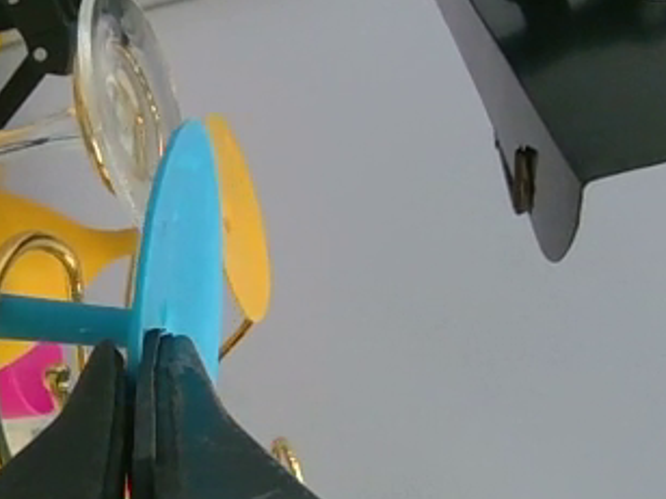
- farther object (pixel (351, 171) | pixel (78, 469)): pixel (351, 171)
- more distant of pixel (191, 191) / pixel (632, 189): pixel (632, 189)
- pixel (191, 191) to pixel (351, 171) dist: 31.2 inches
